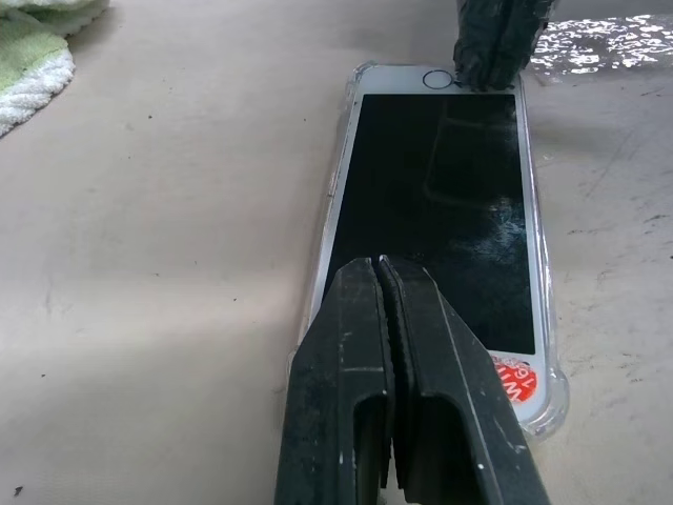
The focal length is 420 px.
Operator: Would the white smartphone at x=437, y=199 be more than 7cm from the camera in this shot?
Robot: Yes
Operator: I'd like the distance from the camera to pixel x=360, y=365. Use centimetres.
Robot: 6.1
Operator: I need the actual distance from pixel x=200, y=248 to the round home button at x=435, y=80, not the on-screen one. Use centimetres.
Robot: 10.1
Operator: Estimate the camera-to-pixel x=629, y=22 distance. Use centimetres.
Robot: 17.1
